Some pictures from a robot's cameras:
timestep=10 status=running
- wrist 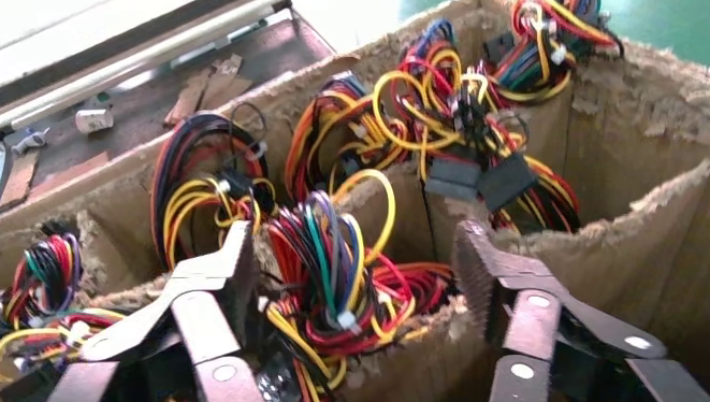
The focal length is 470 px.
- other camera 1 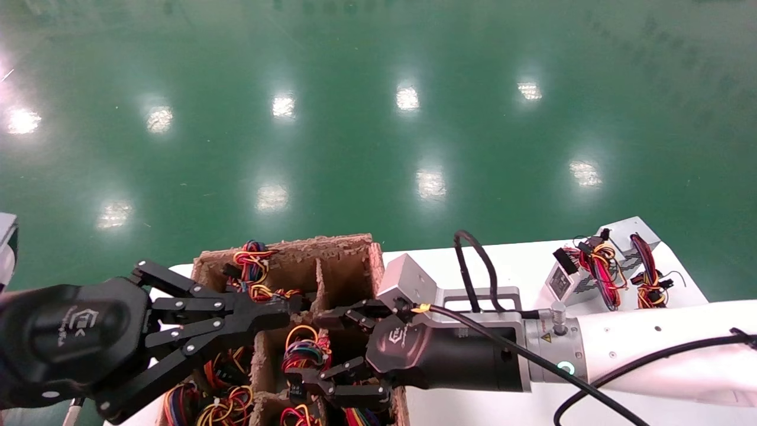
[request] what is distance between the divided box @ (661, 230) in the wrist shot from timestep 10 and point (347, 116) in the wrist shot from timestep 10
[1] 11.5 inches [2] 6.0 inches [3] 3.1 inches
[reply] [2] 6.0 inches
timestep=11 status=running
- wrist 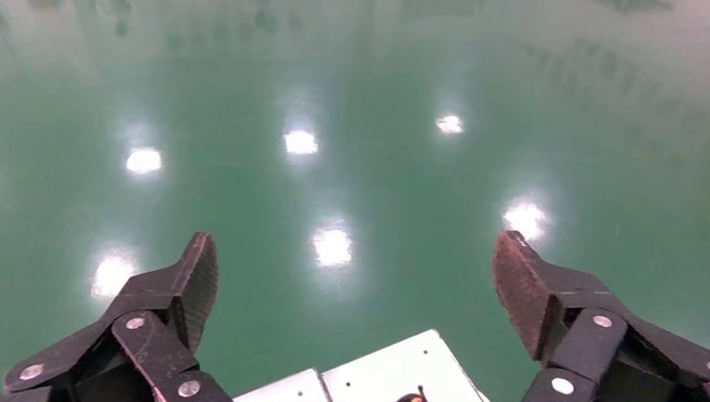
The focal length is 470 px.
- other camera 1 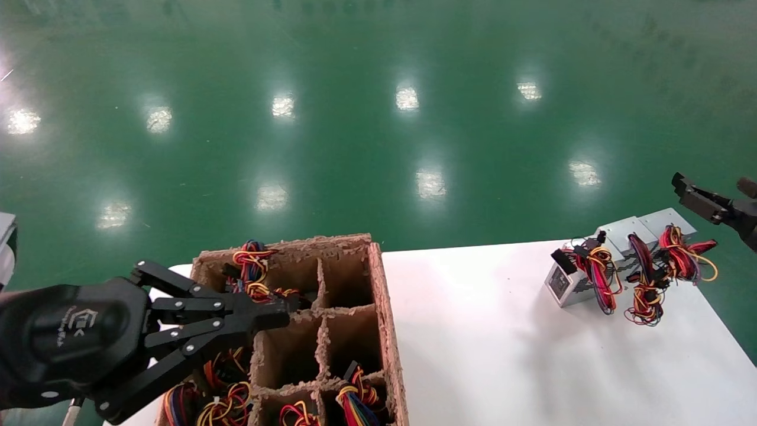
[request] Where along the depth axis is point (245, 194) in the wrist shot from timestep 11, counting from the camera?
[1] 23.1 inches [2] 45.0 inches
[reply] [2] 45.0 inches
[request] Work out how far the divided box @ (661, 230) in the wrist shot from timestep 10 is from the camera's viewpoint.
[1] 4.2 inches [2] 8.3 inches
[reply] [2] 8.3 inches
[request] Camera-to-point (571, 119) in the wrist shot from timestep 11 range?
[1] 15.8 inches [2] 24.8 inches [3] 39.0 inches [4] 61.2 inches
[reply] [4] 61.2 inches
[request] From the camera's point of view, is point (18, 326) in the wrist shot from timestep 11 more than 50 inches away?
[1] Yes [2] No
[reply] [2] No
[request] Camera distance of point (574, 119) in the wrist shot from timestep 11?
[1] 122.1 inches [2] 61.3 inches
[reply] [2] 61.3 inches
